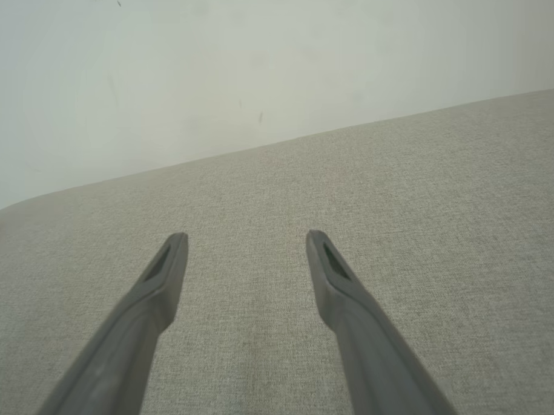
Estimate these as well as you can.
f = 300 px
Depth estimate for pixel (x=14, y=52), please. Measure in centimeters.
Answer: 56.9 cm
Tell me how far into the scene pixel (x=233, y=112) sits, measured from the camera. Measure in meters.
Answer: 0.606 m
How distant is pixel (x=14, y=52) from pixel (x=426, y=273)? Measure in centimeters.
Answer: 81.1 cm
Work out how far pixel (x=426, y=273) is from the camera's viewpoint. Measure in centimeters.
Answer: 18.9 cm
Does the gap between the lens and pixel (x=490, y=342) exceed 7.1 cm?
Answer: yes
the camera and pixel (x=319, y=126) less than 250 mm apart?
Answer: no
